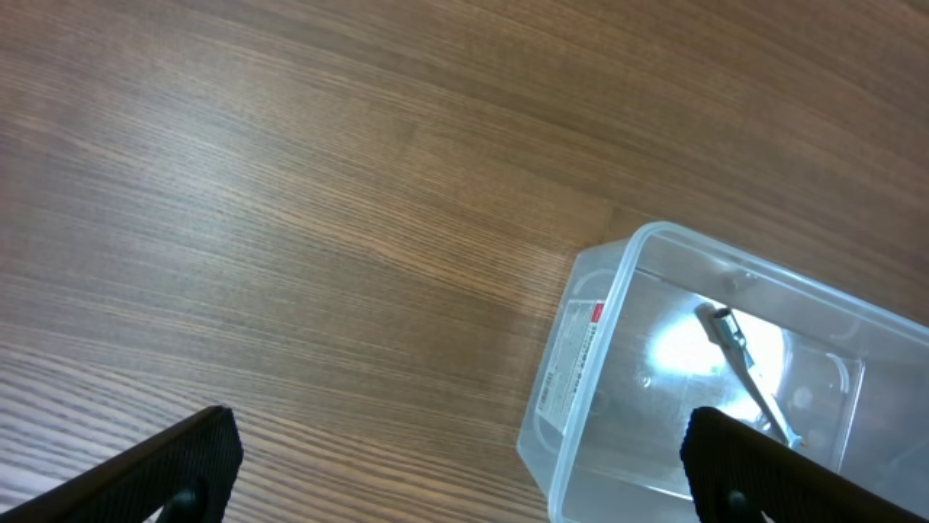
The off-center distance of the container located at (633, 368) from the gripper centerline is 5.2 inches right.
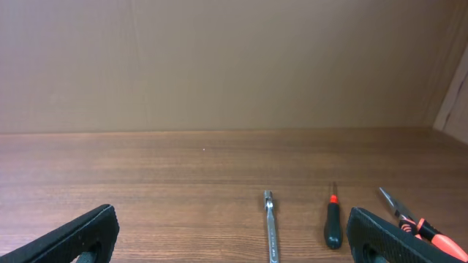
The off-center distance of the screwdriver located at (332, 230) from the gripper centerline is 5.1 inches right.
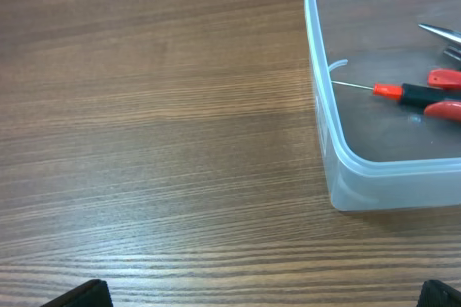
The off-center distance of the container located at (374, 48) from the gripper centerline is 4.2 inches right.
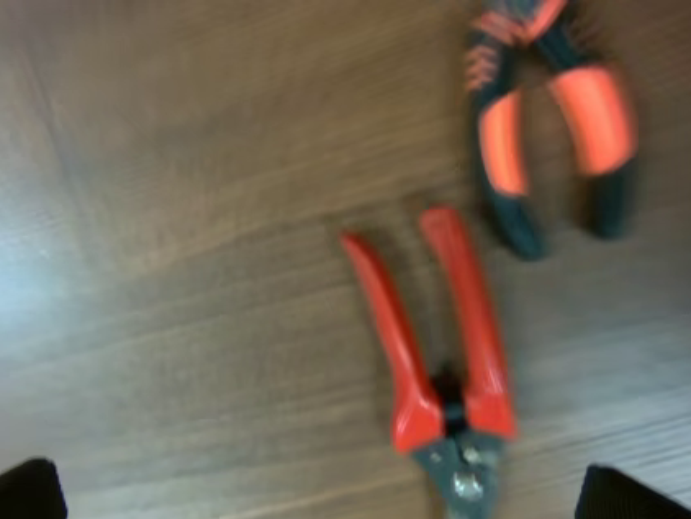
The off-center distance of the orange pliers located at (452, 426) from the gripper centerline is 2.1 inches right.
